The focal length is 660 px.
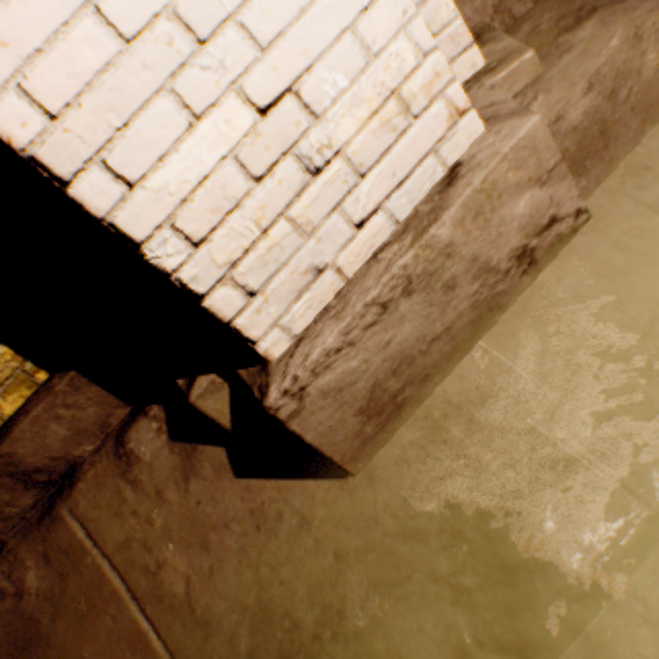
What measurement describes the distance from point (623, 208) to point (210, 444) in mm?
1420

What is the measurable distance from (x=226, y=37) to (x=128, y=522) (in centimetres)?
144

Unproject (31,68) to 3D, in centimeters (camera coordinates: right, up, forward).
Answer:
(-53, 47, 126)

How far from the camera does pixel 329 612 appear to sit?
1.68m

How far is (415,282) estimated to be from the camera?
5.50ft

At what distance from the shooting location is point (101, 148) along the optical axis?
135 centimetres

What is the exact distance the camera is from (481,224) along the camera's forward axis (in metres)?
1.70

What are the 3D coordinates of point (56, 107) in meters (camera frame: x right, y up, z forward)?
(-0.51, 0.42, 1.29)

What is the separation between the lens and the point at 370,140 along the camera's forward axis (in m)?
1.62

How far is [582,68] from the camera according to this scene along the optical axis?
1.78 metres

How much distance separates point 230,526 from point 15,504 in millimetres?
763

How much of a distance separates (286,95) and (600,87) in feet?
2.96

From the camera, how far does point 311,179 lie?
158 cm

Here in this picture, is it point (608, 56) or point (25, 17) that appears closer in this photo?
point (25, 17)

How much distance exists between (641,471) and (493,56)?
4.18ft

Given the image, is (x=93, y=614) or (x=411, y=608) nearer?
(x=411, y=608)

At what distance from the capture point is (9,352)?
2119mm

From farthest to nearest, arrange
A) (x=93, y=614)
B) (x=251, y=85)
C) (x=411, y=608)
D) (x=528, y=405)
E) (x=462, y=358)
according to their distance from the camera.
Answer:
(x=93, y=614) > (x=462, y=358) > (x=528, y=405) > (x=411, y=608) > (x=251, y=85)

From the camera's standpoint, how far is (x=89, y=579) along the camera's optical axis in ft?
6.74

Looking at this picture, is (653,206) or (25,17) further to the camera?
(653,206)

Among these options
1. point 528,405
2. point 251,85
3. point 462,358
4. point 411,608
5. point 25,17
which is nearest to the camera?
point 25,17

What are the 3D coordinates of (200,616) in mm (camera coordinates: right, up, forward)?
(-356, -815, 1877)

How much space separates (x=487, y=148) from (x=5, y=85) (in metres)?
1.09
